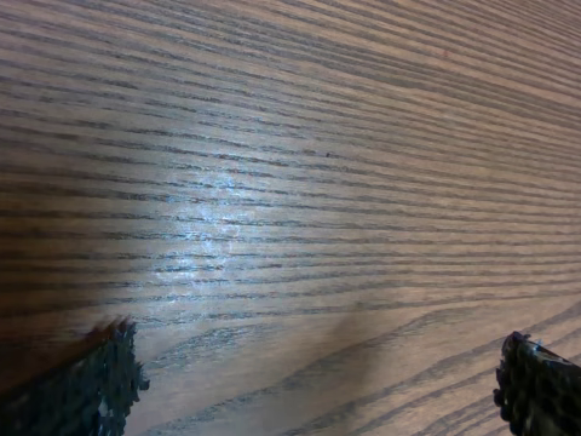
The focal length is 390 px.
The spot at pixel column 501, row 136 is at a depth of 16 centimeters.
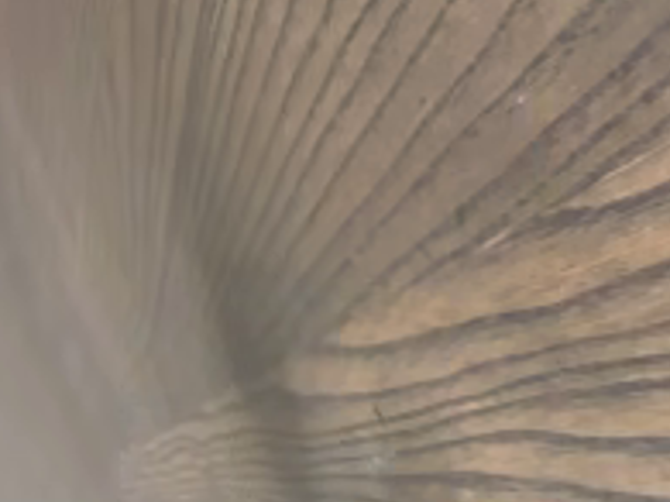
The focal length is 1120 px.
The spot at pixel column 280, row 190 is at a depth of 28 centimeters.
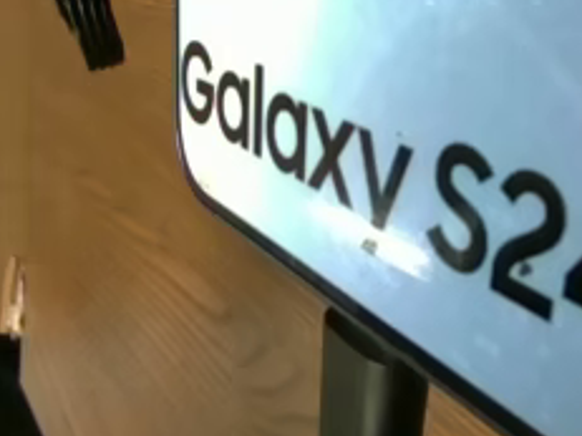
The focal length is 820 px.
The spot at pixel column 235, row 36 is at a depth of 8 centimeters.
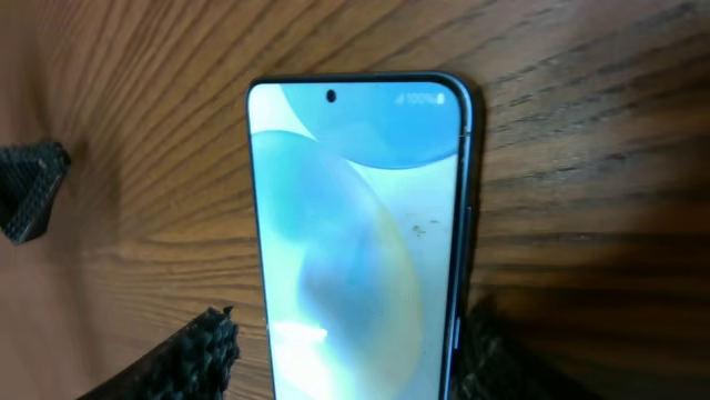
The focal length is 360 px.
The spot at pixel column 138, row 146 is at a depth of 19 centimeters.
